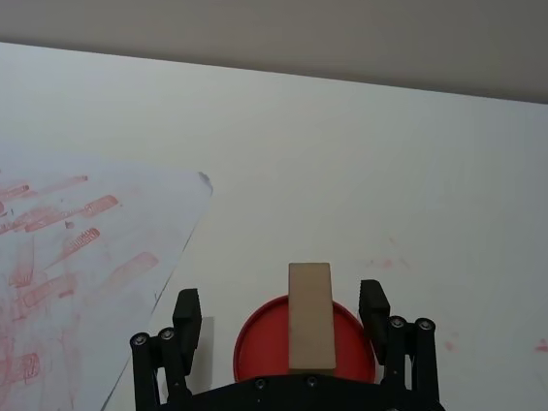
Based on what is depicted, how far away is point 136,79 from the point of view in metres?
0.332

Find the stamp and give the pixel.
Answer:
[310, 315]

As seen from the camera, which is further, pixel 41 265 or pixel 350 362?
pixel 41 265

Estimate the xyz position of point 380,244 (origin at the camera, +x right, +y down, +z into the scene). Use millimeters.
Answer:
(63, 23, 224)

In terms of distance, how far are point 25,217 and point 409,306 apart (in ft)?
0.756

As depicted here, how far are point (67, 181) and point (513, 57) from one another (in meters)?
0.359

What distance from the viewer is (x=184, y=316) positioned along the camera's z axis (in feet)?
0.514

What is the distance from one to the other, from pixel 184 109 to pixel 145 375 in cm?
22.2

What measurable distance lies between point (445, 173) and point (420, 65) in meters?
0.117

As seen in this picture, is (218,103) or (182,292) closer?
(182,292)

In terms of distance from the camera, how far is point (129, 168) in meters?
0.262

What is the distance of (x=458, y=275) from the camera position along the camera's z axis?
0.693 ft

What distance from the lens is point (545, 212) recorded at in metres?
0.243

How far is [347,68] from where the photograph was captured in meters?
0.340

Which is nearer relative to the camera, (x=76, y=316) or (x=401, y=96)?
(x=76, y=316)

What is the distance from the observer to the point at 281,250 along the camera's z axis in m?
0.220

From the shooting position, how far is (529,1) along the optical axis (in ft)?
0.920

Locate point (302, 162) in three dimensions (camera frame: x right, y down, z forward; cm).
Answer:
(2.0, -3.1, 26.9)
